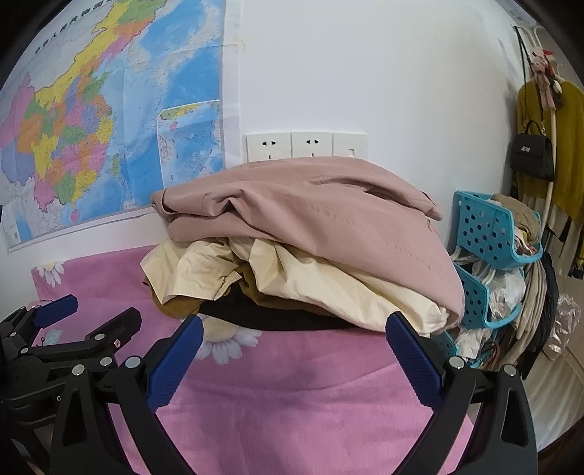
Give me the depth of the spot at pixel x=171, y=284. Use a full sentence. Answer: The distance between the lens and the spot at pixel x=171, y=284 is 27.6 cm.
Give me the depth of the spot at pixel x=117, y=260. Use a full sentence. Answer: The distance between the lens and the spot at pixel x=117, y=260 is 38.6 cm.
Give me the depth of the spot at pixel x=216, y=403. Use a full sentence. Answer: The distance between the lens and the spot at pixel x=216, y=403 is 18.8 cm.
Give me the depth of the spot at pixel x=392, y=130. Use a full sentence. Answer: The distance between the lens and the spot at pixel x=392, y=130 is 43.8 cm.
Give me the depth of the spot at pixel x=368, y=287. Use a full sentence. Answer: The distance between the lens and the spot at pixel x=368, y=287 is 26.9 cm.
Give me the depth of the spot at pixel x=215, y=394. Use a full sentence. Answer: The distance between the lens and the spot at pixel x=215, y=394 is 19.8 cm.
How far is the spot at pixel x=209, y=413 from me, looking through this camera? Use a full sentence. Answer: The spot at pixel x=209, y=413 has a depth from the camera of 17.5 cm.
